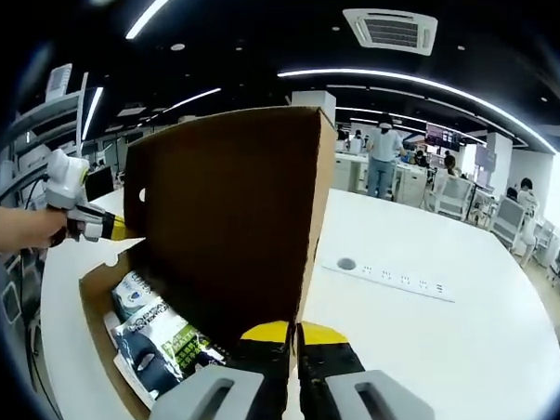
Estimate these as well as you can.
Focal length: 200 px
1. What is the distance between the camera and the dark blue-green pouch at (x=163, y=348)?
12.7 cm
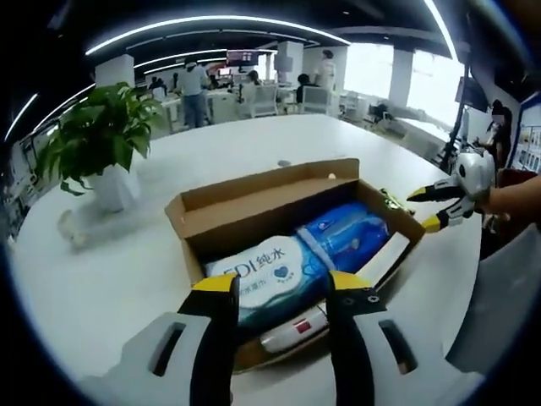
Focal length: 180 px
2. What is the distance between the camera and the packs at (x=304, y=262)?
19.7 cm
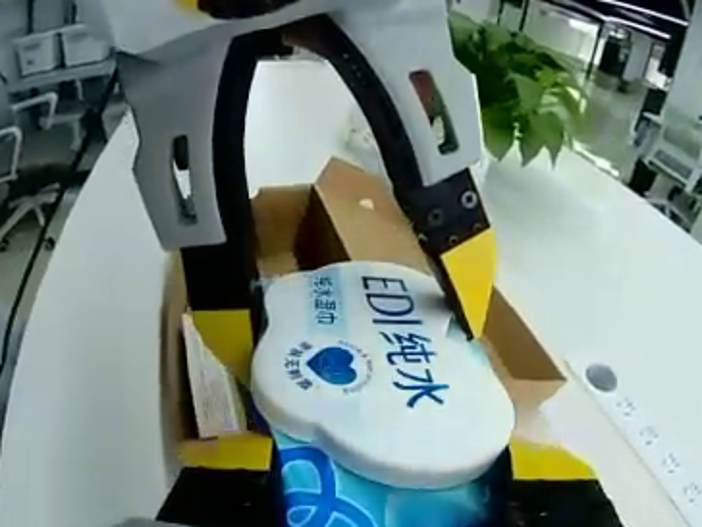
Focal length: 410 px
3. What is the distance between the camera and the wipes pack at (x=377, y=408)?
9.8 cm
